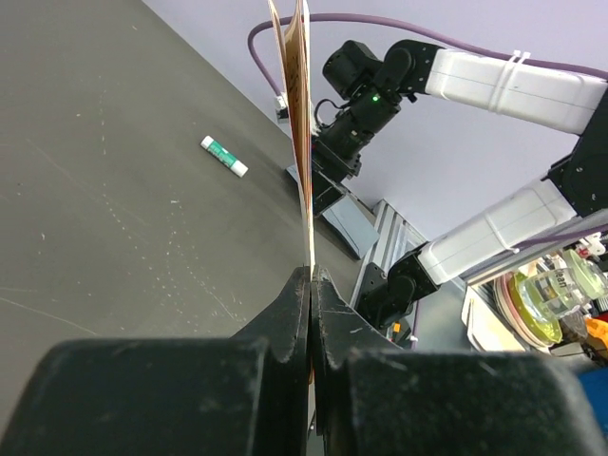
Which sits in front relative to the camera, pixel (x=353, y=269) or pixel (x=495, y=264)?

pixel (x=353, y=269)

Tell me how far into the scene pixel (x=75, y=107) sits, measured from the camera.

48.5 cm

nearer the camera? pixel (x=86, y=329) or pixel (x=466, y=36)

pixel (x=86, y=329)

Compute the depth of pixel (x=477, y=128) in camera coordinates.

70.9 cm

Estimate depth: pixel (x=86, y=292).

38.1 cm

How far apart, point to point, are pixel (x=353, y=269) and pixel (x=86, y=292)?

42.7 cm

